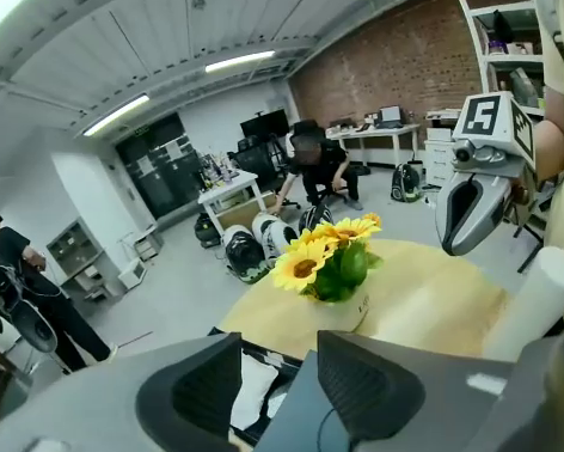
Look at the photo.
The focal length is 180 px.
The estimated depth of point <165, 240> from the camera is 3.2 meters.
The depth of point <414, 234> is 1.4 meters.
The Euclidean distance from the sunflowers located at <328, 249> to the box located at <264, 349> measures 0.2 meters.
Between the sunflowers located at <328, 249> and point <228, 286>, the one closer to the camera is the sunflowers located at <328, 249>.
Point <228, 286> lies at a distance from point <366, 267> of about 1.5 meters.
